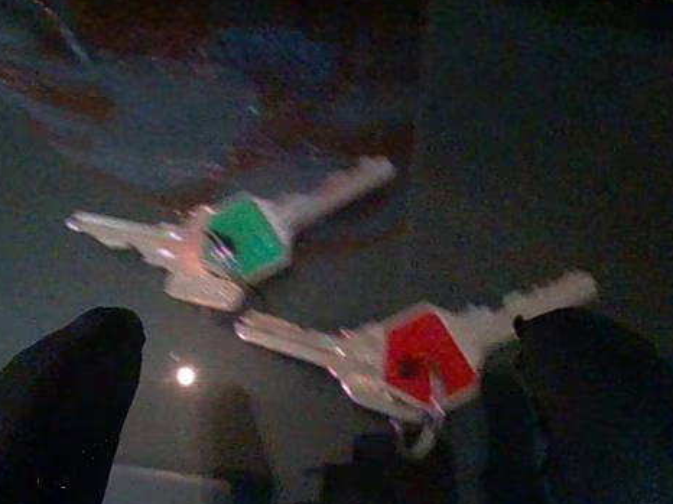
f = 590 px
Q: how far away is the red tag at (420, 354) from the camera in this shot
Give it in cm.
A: 12.6
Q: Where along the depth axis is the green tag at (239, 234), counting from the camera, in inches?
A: 5.3
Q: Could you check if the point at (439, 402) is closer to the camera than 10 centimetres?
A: No
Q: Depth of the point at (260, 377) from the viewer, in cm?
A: 13.1
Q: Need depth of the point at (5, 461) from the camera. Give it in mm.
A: 58
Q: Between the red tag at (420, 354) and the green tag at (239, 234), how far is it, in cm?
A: 4.9
